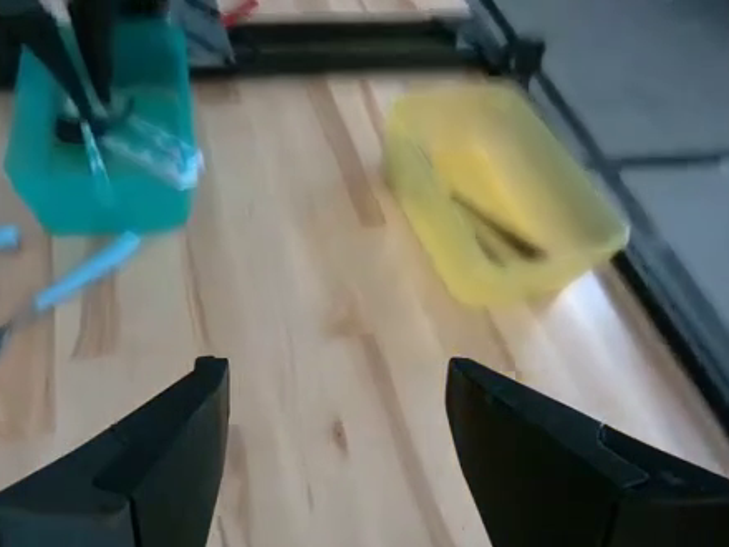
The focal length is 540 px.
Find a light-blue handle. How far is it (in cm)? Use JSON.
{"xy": [98, 266], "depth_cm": 38.6}
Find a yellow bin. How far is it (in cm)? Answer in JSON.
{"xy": [519, 224], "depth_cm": 47.4}
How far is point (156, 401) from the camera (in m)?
0.083
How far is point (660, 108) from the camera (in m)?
2.091
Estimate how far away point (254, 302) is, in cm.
39.5
